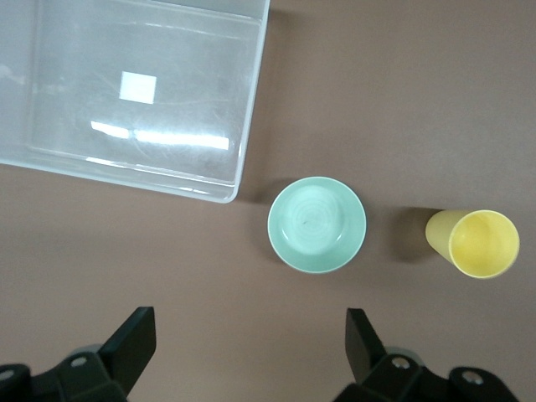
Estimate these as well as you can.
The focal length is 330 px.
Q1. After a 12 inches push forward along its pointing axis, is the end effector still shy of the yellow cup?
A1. no

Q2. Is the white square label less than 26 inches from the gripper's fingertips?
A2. yes

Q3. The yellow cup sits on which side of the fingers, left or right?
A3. right

